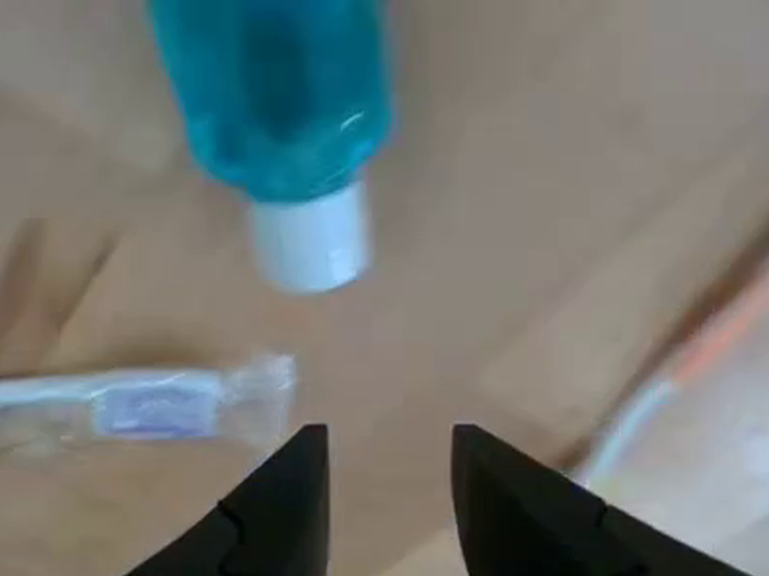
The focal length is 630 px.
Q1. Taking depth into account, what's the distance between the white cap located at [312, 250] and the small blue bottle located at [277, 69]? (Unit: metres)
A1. Estimated: 0.034 metres.

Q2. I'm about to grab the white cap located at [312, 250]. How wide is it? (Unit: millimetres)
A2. Something like 23 millimetres.

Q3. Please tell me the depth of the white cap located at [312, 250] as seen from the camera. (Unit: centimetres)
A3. The white cap located at [312, 250] sits about 12.5 centimetres away.

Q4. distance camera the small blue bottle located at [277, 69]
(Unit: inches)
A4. Roughly 4.3 inches.

